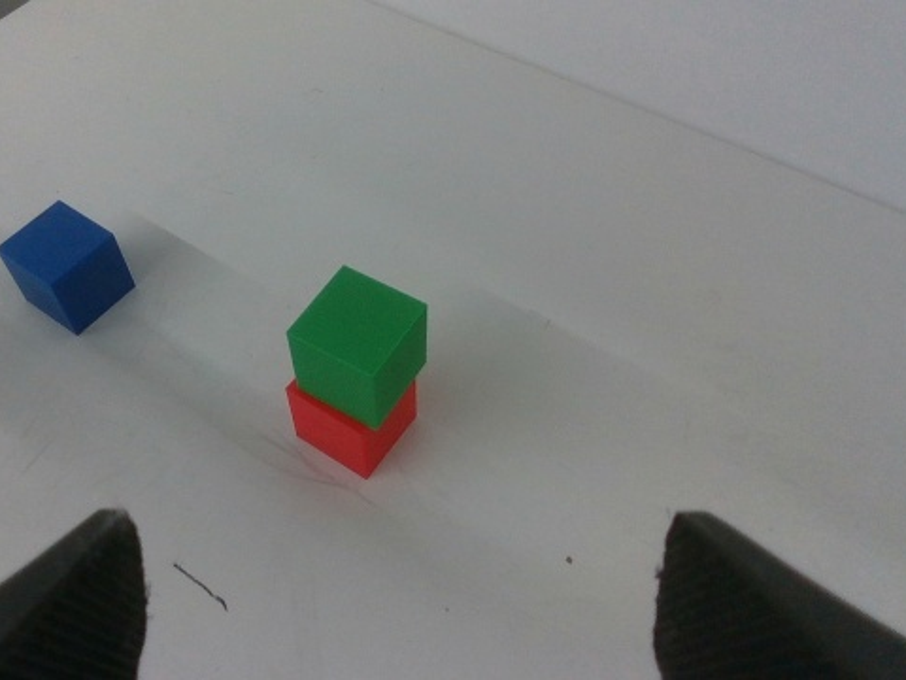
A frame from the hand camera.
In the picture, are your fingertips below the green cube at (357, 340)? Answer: Yes.
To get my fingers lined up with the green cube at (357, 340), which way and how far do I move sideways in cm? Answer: Left 0.8 cm.
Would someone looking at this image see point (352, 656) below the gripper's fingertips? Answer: Yes.
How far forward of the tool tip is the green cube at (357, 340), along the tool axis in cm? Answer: Approximately 27.8 cm.
